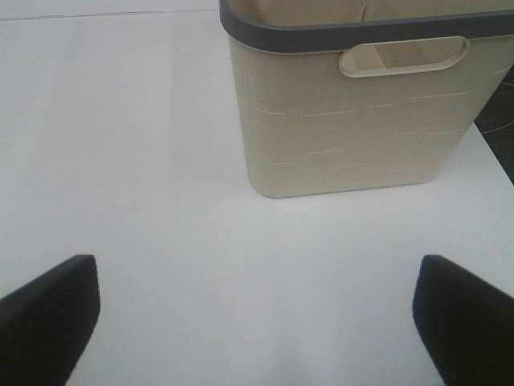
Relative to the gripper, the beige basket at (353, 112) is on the right.
